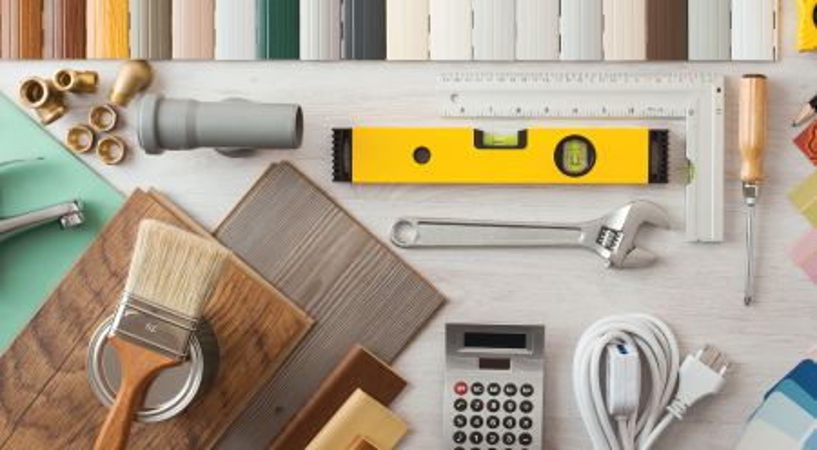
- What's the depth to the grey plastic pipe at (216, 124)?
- 17.7 in
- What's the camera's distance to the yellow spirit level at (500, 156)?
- 19.1 in
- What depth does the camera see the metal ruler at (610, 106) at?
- 19.2 in
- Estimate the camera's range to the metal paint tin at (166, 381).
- 17.2 in
